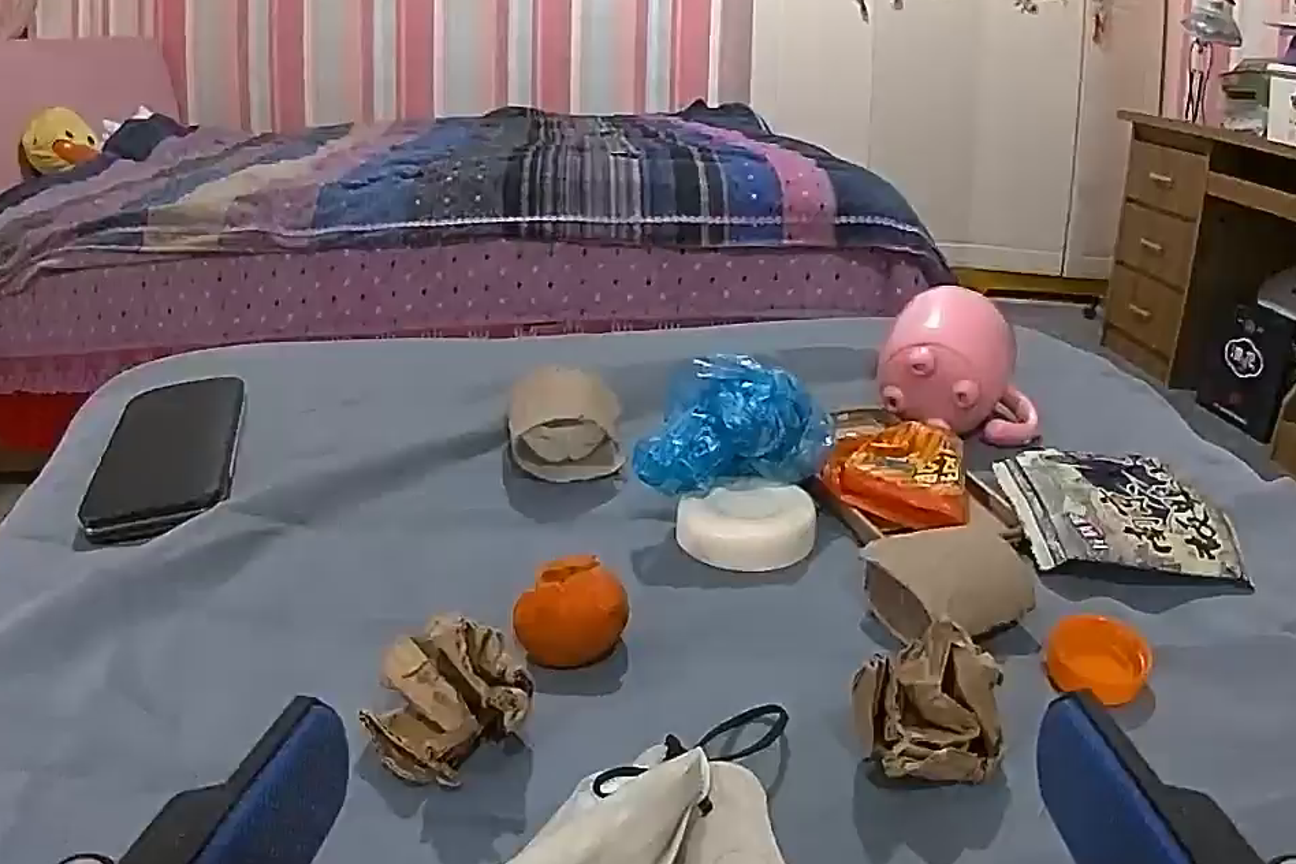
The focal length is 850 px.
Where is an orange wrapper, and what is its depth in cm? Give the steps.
Pixel: (893, 475)
Endpoints: (822, 473), (964, 473)
Size in pixels = 964 - 822 = 142 px
True size ≈ 6.5 cm
Depth = focal length · true size / size in pixels = 850 · 6.5 / 142 = 38.9 cm
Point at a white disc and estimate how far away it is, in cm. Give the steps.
Pixel: (747, 532)
Endpoints: (676, 527), (816, 527)
Size in pixels = 816 - 676 = 140 px
True size ≈ 5.8 cm
Depth = focal length · true size / size in pixels = 850 · 5.8 / 140 = 35.2 cm
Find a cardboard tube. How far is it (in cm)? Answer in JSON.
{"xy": [948, 587], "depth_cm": 28.4}
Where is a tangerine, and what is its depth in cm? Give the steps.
Pixel: (568, 614)
Endpoints: (512, 618), (629, 606)
Size in pixels = √((629 - 512)² + (618 - 606)²) = 118 px
True size ≈ 4.0 cm
Depth = focal length · true size / size in pixels = 850 · 4.0 / 118 = 28.8 cm
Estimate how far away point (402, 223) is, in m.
1.22
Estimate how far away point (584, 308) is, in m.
1.29
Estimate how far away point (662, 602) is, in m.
0.32
